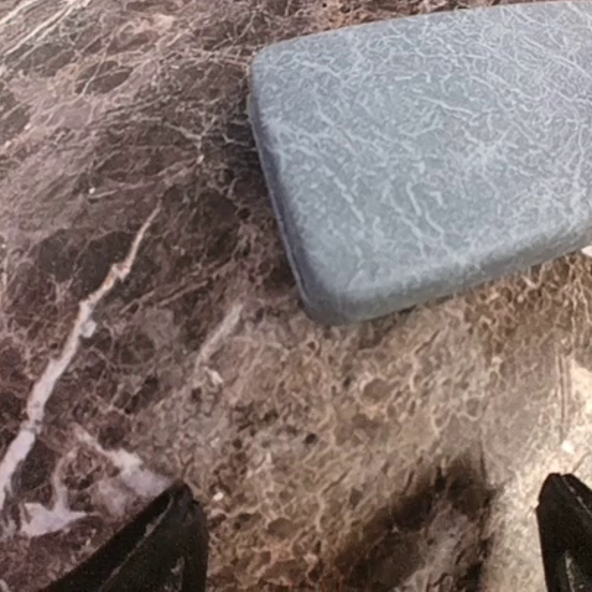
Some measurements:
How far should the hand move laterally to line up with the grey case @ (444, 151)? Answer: 1.4 centimeters to the right.
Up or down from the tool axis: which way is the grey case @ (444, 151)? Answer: Up.
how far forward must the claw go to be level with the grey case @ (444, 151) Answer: 3.8 centimeters.
